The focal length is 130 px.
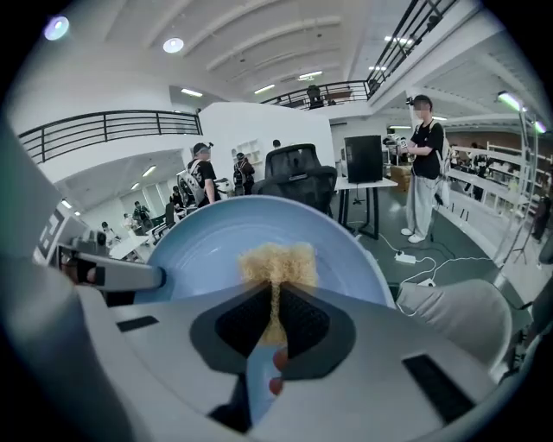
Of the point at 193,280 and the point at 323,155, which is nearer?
the point at 193,280

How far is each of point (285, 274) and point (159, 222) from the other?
6264 mm

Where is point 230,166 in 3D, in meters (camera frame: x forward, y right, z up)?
(3.738, -1.449, 1.551)

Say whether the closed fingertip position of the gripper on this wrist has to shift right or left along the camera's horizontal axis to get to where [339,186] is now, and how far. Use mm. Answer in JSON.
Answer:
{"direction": "right", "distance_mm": 651}

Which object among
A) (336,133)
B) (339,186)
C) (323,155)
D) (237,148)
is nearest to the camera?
(339,186)

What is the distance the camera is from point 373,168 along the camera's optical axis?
42.78 inches

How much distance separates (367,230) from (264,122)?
341.0cm

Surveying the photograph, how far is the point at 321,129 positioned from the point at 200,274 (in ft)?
11.844

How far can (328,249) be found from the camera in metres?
0.117

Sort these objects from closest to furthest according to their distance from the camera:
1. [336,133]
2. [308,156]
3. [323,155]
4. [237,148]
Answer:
[308,156] → [323,155] → [237,148] → [336,133]

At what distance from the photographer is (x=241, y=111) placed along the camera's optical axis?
2.983m

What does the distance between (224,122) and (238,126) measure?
563 mm

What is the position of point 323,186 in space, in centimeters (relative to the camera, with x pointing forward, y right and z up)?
(73.7, 27.5, 17.5)

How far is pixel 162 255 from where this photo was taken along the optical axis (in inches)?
4.62

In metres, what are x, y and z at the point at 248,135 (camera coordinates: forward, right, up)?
(3.224, -0.800, 2.261)

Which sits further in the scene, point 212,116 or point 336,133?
point 336,133

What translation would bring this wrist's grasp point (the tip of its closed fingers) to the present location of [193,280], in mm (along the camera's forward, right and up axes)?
(24, -94, -24)

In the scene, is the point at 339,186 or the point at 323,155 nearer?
the point at 339,186

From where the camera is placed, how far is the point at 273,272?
0.100 meters

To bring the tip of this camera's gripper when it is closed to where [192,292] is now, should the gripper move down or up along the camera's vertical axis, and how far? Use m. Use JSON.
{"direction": "down", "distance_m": 0.039}

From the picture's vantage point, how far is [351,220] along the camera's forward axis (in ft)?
6.374

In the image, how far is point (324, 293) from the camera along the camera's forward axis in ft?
0.277

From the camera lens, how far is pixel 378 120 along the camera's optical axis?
11.552ft

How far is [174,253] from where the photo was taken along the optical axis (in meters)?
0.127

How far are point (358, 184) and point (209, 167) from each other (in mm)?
1668

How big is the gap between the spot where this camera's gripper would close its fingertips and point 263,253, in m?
0.022

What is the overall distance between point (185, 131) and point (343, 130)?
567.6cm
